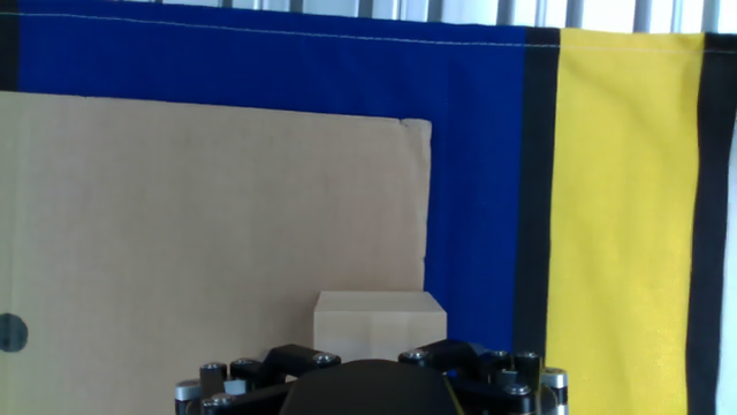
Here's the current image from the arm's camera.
Q1. i need the depth for the spot at pixel 9,332
Use inches.
A1. 11.4 in

Q2. What is the distance between the blue panel at pixel 478,197 and the spot at pixel 9,332, measured point to point in inches?
A2. 10.8 in

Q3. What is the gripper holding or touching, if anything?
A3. It seems to have a plain light-coloured block between its fingers.

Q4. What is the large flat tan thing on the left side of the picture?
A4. A sheet of cardboard

Q5. What is the distance between the camera and the blue panel at pixel 478,197 in inches?
A5. 11.7 in

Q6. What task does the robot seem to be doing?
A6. Picking up or placing a block

